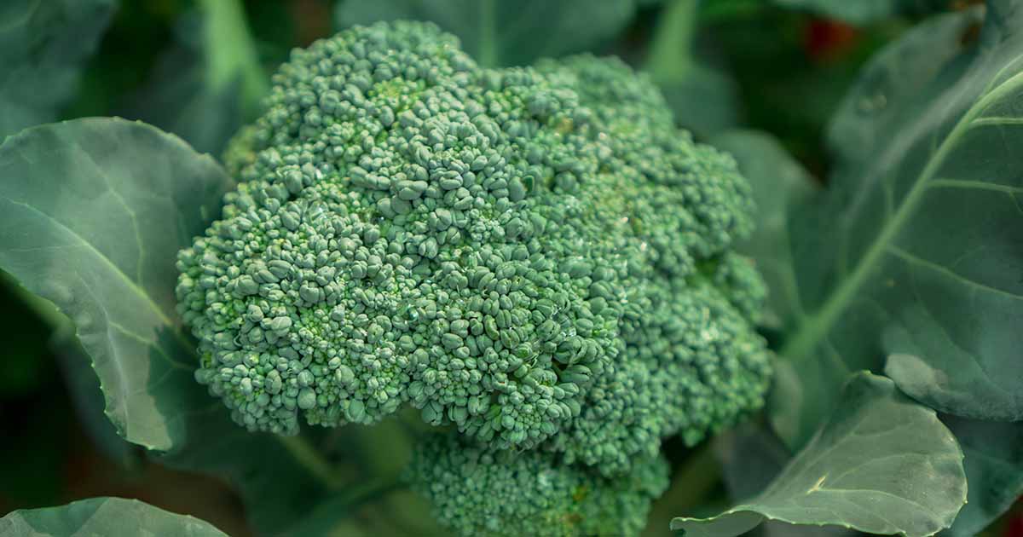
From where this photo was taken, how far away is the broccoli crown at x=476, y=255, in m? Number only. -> 0.272
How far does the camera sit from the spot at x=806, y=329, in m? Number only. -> 0.338
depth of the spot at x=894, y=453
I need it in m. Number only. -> 0.273
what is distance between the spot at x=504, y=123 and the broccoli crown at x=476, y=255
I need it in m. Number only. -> 0.036
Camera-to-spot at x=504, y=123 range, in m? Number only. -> 0.285
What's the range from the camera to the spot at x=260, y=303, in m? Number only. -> 0.268
